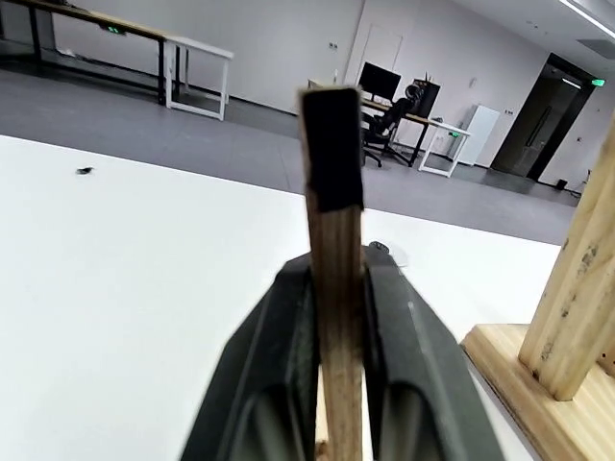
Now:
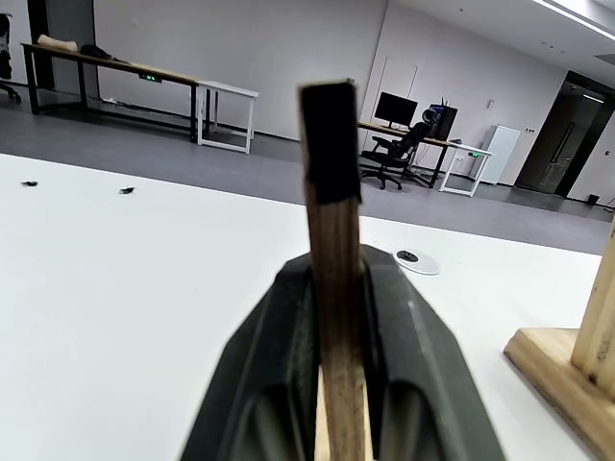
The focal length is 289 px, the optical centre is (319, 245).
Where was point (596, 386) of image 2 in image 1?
[538, 382]
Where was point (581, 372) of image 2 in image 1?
[527, 368]
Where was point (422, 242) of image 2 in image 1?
[394, 232]
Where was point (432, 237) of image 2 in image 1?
[405, 226]
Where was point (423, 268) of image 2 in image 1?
hidden
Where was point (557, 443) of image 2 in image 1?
[501, 434]
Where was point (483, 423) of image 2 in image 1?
on the gripper
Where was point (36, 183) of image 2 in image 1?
out of view
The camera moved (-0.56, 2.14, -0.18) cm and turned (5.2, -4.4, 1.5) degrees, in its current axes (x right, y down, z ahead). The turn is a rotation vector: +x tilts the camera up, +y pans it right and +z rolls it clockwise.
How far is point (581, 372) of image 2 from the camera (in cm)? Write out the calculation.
Match in image 1: (527, 368)
Lens distortion: small
Corrected for the turn = (527, 368) rotated by (-5.2, 4.4, -1.5) degrees = (578, 403)
Shift in y = 403 − 372 = 31 px
Pixels from centre = 403 − 245 = 158 px
Depth = (focal length × move down − pixels from centre × move ahead) ÷ shift = (289 × 2.14 − 158 × (-0.18)) ÷ 31 = (618.46 − (-28.44)) ÷ 31 = 646.9 ÷ 31 = 20.9 cm
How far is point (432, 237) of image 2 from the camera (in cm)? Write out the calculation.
Match in image 1: (405, 226)
Lens distortion: small
Corrected for the turn = (405, 226) rotated by (-5.2, 4.4, -1.5) degrees = (429, 250)
Shift in y = 250 − 237 = 13 px
Pixels from centre = 250 − 245 = 5 px
Depth = (focal length × move down − pixels from centre × move ahead) ÷ shift = (289 × 2.14 − 5 × (-0.18)) ÷ 13 = (618.46 − (-0.9)) ÷ 13 = 619.36 ÷ 13 = 47.6 cm
